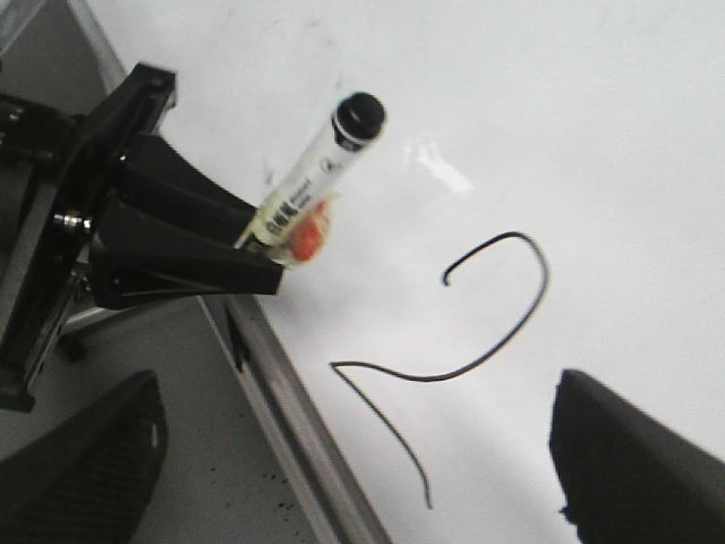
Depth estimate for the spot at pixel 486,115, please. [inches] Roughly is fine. The z-distance from the camera to the spot at pixel 486,115 is 11 in.
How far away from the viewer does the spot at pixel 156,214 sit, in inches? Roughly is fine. The distance between the lens and the spot at pixel 156,214 is 9 in.
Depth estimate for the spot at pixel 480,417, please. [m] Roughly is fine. The z-distance from the camera to the spot at pixel 480,417 is 0.26 m.
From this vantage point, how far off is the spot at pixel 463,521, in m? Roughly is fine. The spot at pixel 463,521 appears at a camera distance of 0.26 m.
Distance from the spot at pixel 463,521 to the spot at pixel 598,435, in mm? The distance separating the spot at pixel 598,435 and the spot at pixel 463,521 is roughly 194 mm.
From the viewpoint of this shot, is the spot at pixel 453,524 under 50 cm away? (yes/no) Yes
